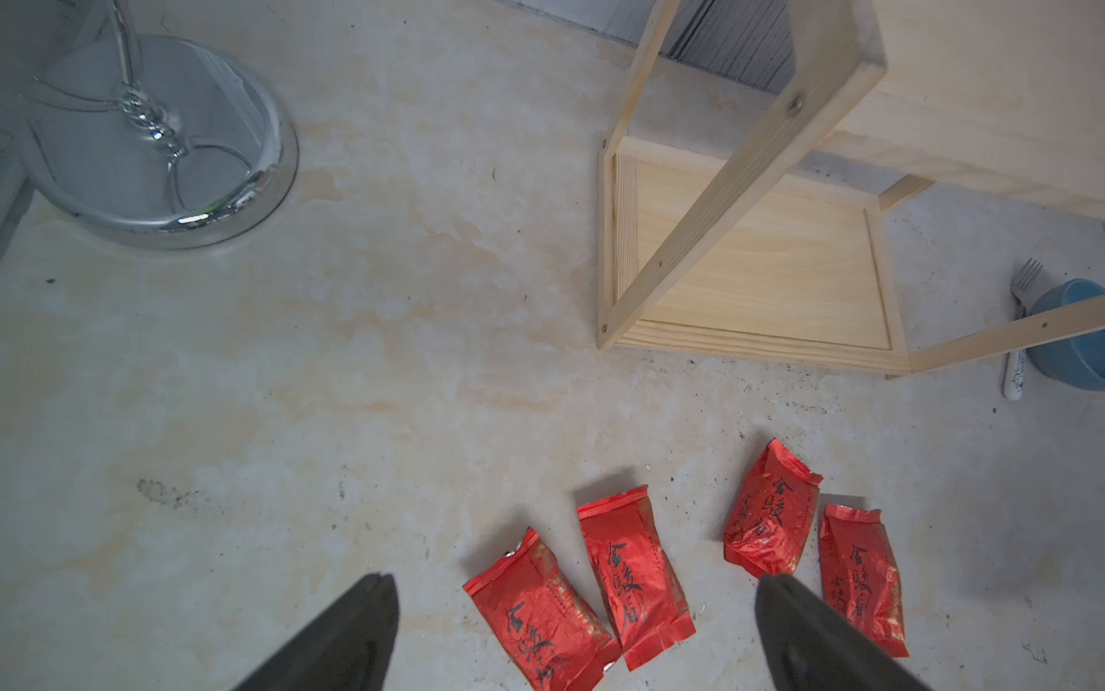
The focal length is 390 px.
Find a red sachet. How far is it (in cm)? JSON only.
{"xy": [642, 593], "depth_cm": 25.8}
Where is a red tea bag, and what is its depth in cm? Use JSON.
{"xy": [861, 579], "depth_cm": 29.3}
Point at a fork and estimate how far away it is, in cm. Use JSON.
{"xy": [1022, 279], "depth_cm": 45.6}
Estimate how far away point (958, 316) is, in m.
0.423
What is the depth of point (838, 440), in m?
0.348
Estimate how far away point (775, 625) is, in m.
0.083
